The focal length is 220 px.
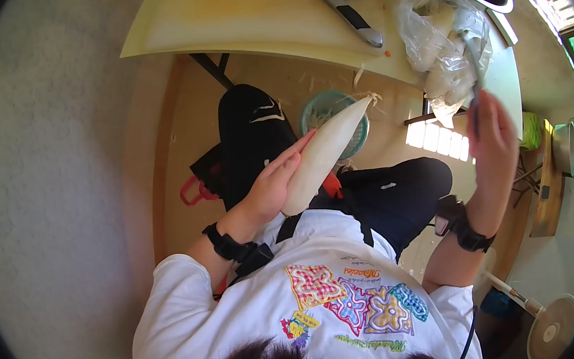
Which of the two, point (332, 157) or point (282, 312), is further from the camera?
point (332, 157)

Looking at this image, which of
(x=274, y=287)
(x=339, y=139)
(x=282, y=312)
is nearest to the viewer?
(x=282, y=312)

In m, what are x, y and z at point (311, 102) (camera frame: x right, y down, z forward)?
(0.094, -0.287, 0.771)

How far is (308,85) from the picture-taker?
99.5 centimetres

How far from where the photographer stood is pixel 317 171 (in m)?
0.297

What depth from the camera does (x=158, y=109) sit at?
0.924 meters

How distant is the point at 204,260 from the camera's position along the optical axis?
0.303m

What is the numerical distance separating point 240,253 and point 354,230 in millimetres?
204

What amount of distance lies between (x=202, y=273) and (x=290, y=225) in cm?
17.6

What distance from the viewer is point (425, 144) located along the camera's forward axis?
40.39 inches

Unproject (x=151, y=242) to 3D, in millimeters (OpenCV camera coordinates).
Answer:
(-726, 343, 959)

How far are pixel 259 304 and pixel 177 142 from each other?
1118 millimetres

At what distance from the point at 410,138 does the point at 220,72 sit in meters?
1.015

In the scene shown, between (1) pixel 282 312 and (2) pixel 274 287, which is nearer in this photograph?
(1) pixel 282 312

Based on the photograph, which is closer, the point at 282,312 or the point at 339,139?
the point at 282,312

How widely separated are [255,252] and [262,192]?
10.9 centimetres

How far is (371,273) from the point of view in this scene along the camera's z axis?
0.263 metres

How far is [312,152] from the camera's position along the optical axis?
293 mm

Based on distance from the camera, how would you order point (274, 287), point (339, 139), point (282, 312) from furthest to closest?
point (339, 139), point (274, 287), point (282, 312)

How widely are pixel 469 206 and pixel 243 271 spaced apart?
358mm

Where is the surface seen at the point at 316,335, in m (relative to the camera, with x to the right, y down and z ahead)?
(0.029, 0.157, 0.175)

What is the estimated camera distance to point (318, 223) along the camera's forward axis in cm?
37.9

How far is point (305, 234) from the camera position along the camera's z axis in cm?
36.4
